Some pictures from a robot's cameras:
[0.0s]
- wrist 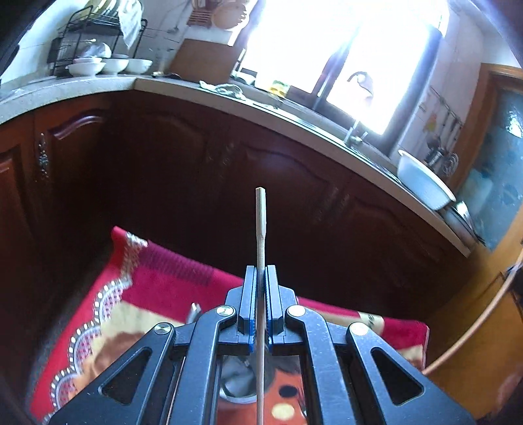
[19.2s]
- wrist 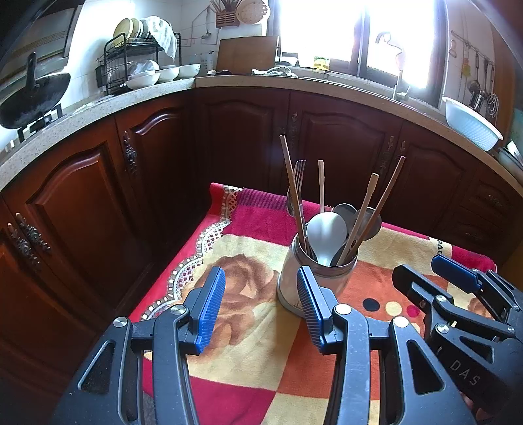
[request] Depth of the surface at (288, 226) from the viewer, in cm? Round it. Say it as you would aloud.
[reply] Forty centimetres.
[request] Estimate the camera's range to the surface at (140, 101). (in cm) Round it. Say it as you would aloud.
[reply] Forty-six centimetres.
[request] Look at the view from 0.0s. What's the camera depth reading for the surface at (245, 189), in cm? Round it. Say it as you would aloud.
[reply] Sixty-six centimetres.
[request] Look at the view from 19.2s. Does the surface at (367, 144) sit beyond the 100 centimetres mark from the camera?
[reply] No.
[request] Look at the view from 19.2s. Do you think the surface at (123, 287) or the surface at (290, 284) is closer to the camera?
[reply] The surface at (290, 284).
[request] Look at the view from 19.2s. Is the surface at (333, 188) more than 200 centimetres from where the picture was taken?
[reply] No.
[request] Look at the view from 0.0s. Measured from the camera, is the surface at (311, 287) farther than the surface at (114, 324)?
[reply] Yes.
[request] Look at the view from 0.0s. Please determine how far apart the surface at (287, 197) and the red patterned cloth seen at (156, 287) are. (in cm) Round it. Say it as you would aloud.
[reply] Forty-nine centimetres.
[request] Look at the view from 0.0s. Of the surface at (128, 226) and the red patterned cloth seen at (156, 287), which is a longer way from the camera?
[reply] The surface at (128, 226).
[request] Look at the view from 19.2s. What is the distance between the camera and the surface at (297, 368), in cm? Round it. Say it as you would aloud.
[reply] Twenty-two centimetres.
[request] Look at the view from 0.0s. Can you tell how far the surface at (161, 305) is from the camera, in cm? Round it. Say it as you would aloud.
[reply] Twenty-eight centimetres.
